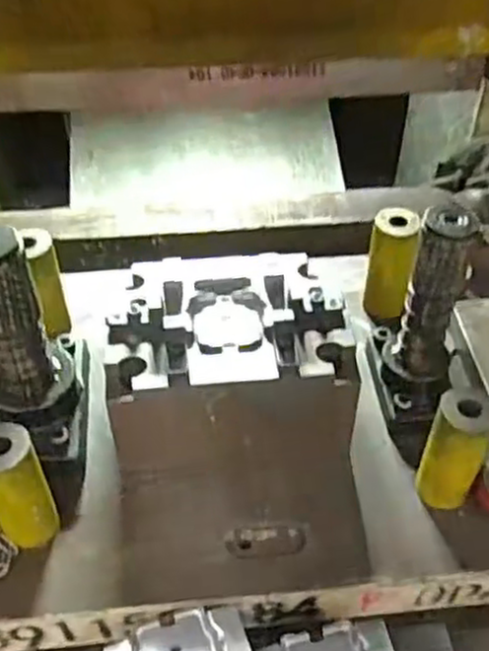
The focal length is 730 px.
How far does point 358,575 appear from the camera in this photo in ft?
1.644

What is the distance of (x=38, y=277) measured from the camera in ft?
2.029

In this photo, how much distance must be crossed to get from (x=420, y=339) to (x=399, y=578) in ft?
0.609

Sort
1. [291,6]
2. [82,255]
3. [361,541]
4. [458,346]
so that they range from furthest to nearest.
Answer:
[82,255] > [458,346] > [361,541] > [291,6]

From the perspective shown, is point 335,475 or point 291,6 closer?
point 291,6

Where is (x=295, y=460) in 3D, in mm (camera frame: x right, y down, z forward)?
(39, 104, 544)

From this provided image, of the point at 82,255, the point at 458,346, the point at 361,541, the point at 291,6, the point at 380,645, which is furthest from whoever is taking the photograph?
the point at 82,255

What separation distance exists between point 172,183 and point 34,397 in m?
0.718

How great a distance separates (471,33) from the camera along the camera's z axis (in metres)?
0.314

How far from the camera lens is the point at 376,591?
493 millimetres

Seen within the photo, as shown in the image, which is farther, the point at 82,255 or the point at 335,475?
the point at 82,255

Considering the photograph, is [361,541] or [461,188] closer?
[361,541]

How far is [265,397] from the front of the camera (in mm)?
553

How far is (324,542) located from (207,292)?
0.210 m

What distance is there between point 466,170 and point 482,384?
0.437 meters

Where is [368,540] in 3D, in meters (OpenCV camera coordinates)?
(0.092, 0.160, 0.523)

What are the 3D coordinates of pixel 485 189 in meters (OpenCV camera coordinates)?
(0.294, -0.160, 0.908)

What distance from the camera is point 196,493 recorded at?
54.6cm

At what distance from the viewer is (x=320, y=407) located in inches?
21.44

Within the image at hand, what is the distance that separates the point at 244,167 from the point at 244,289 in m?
0.722

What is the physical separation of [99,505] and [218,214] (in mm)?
460

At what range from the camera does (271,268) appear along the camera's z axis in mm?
588

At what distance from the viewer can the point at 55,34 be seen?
0.994 feet
